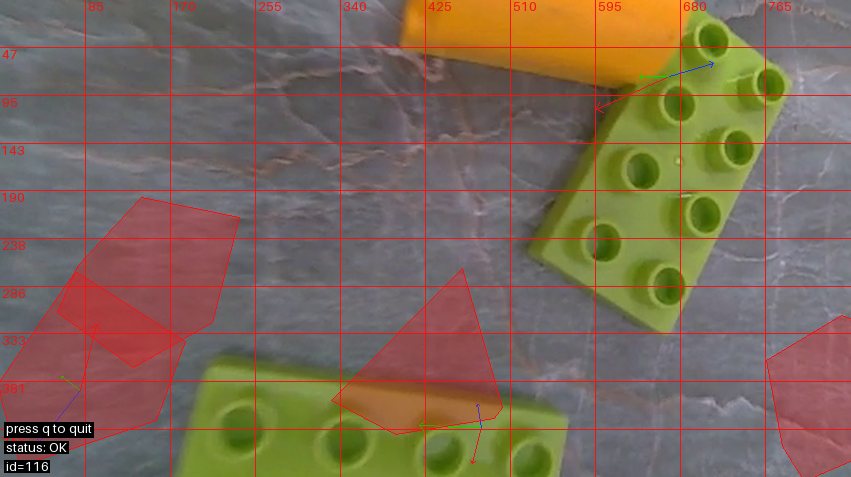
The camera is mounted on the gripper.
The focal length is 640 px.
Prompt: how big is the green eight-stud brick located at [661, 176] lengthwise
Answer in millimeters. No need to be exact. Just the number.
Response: 63

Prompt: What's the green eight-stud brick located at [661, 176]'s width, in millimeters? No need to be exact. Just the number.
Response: 33

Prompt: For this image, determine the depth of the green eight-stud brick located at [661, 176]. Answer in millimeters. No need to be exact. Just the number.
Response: 125

